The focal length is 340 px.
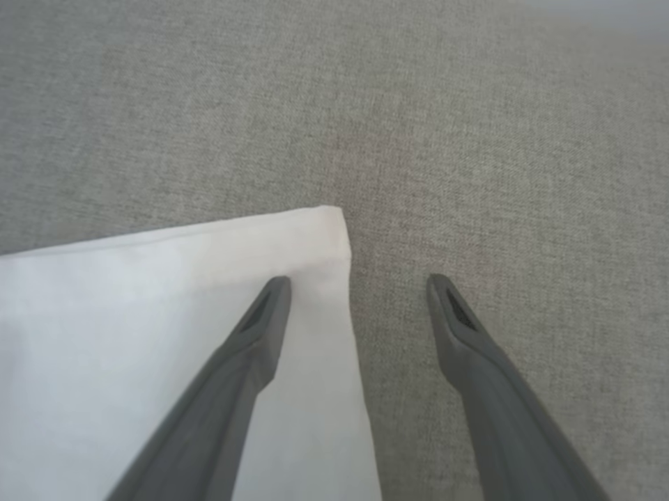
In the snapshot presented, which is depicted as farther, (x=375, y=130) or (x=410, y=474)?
(x=375, y=130)

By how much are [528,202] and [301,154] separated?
0.254 feet

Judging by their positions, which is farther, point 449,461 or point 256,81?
point 256,81

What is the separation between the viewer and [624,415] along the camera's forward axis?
0.090 metres

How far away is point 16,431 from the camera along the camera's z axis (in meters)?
0.093

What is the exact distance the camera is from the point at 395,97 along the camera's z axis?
12.4cm

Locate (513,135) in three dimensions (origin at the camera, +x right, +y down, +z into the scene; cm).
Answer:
(6.4, -4.1, 11.9)

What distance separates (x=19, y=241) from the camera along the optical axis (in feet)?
0.357

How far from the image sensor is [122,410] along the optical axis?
0.306ft

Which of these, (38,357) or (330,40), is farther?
(330,40)

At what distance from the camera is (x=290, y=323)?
0.328 ft

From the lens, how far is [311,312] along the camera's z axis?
10.1cm

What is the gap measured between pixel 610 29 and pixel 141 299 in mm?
208

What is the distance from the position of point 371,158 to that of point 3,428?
5.14 inches

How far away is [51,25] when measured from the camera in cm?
13.7

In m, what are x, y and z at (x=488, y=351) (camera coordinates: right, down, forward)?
(0.035, 0.023, 0.074)

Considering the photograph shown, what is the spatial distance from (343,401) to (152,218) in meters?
0.079

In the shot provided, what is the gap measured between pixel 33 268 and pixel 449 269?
12.3 centimetres

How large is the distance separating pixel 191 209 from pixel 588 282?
12.8 cm

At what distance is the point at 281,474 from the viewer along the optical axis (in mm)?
88

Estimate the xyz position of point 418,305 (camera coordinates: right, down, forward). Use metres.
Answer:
(0.025, 0.017, 0.100)
